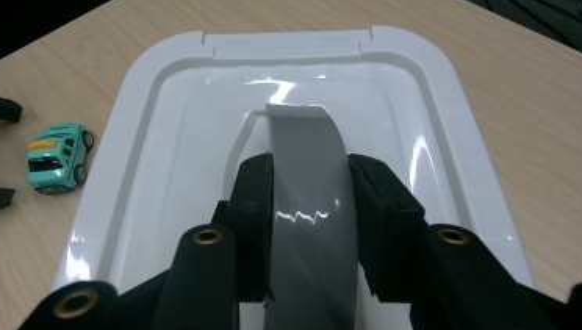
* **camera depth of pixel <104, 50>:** 37 cm
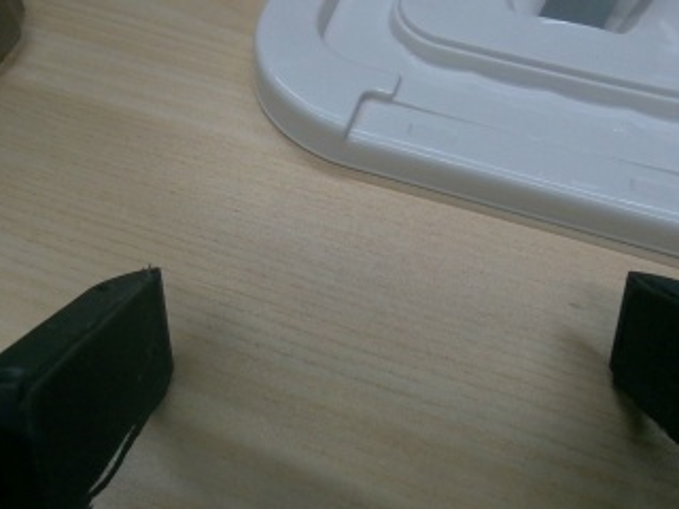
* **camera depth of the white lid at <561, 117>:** 12 cm
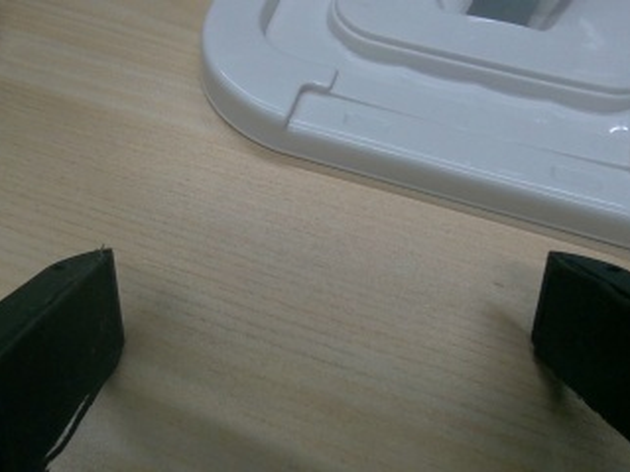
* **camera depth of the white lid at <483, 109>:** 12 cm
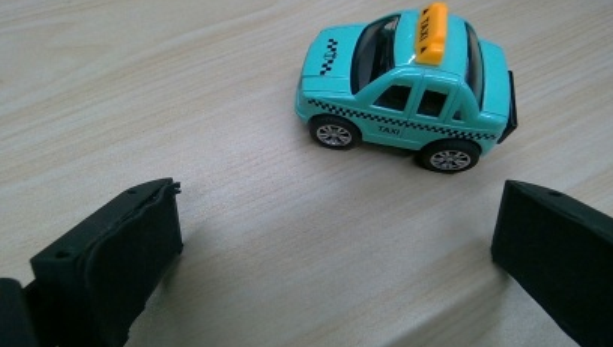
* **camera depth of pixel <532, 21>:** 14 cm
